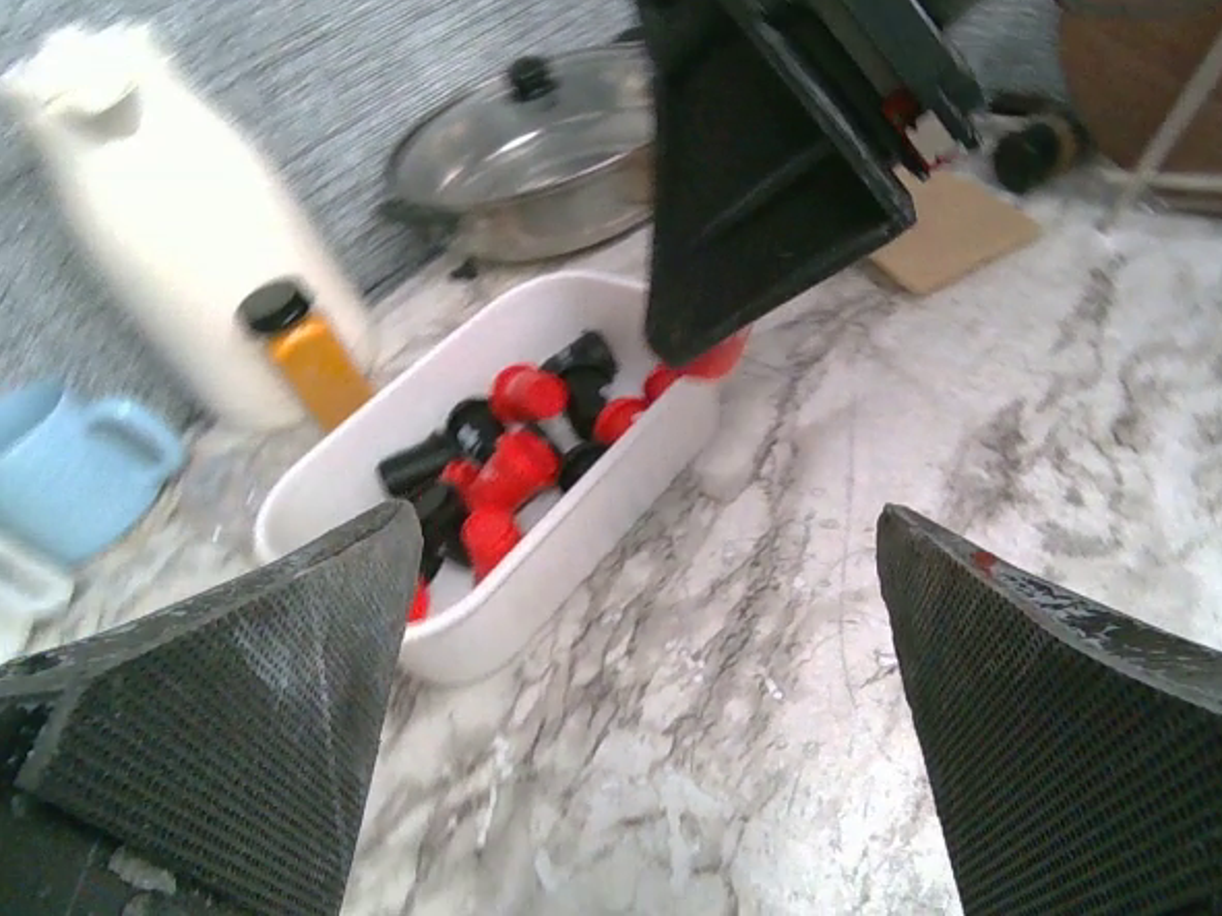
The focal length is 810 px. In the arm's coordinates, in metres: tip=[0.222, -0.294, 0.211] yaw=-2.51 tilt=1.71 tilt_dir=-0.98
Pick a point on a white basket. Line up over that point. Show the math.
White basket: pixel (480, 631)
Going straight down, the gripper lands at: (777, 894)
Error right in the image ≈ -0.111 m
Error up in the image ≈ 0.099 m
Image right, in the arm's axes = (cos(yaw), sin(yaw)) = (cos(-2.51), sin(-2.51)) = (-0.807, -0.590)
Image up, in the arm's axes = (-sin(yaw), cos(yaw)) = (0.590, -0.807)
Move = error right × image right + error up × image up = -0.111 × (-0.807, -0.590) + 0.099 × (0.590, -0.807) = (0.148, -0.014) m
Goal = tip + move = (0.222, -0.294) + (0.148, -0.014) = (0.370, -0.308) m
Length of the move = √(0.148² + (-0.014)²) = 0.149 m
Lined up before moving (within 0.02 m)? 0.149 ≥ 0.02, so no
